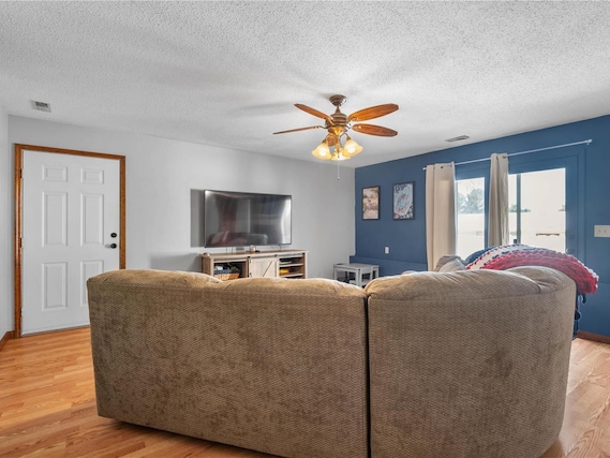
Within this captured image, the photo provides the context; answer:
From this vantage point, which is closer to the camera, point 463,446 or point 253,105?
point 463,446

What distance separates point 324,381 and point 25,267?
3.54 m

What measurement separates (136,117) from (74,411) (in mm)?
2604

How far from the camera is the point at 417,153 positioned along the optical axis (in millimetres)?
5088

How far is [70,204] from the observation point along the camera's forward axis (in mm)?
3636

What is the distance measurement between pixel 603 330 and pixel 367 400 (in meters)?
3.31

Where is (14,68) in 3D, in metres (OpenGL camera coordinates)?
(-2.02, 1.12, -2.37)

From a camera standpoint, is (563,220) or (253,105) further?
(563,220)

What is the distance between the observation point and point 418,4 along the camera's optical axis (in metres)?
1.68

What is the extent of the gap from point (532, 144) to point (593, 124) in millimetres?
551

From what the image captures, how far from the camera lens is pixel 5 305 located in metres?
3.32

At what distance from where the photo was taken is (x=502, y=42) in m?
2.01

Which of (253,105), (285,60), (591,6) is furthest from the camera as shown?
(253,105)

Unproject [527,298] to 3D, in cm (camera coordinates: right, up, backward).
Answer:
(91, -29, -139)

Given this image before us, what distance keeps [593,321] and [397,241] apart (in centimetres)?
262

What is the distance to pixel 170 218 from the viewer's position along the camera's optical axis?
168 inches

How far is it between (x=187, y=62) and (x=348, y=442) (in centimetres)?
238

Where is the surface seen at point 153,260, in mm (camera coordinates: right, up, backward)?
(-1839, -379, -4143)

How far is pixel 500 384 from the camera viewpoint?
4.48 feet

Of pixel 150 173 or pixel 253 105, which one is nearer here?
pixel 253 105

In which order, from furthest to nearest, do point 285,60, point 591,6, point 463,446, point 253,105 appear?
point 253,105 → point 285,60 → point 591,6 → point 463,446

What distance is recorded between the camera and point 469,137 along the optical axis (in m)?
4.16

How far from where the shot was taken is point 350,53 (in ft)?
6.96
